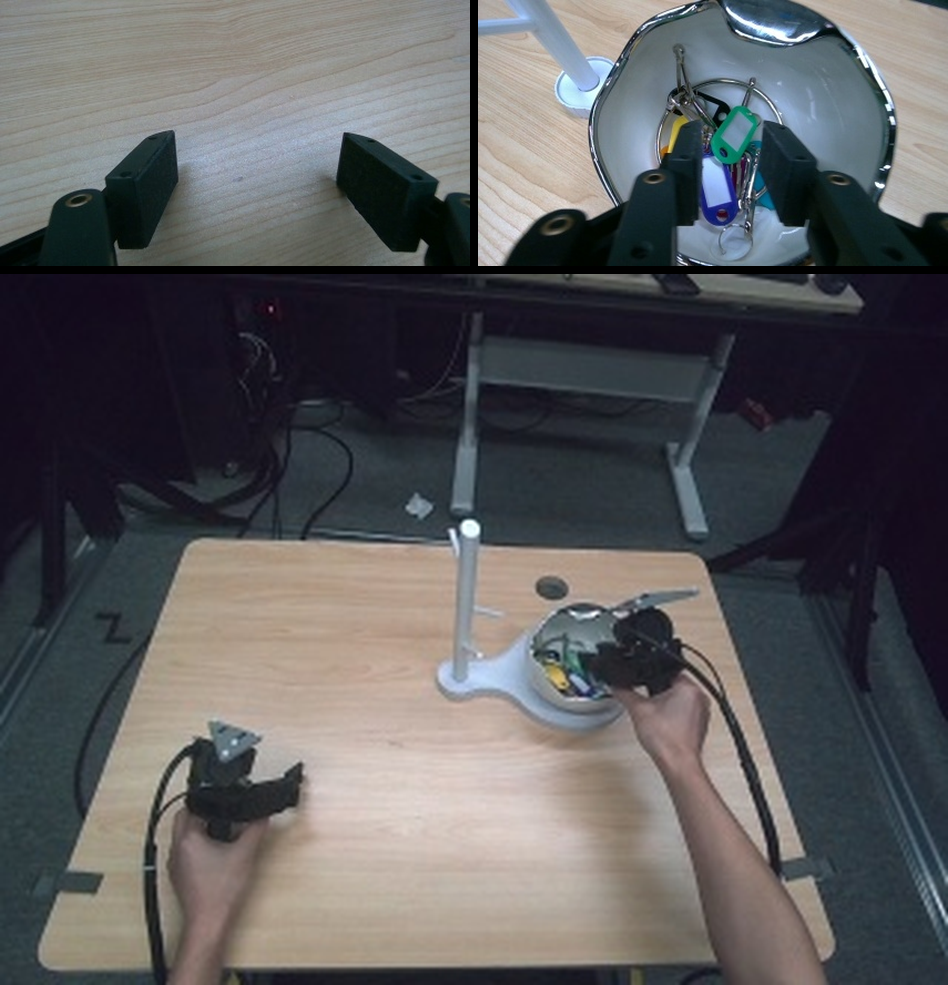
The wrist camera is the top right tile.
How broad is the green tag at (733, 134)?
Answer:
about 0.022 m
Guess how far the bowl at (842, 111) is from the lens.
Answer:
about 0.100 m
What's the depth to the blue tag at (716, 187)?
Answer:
about 0.140 m
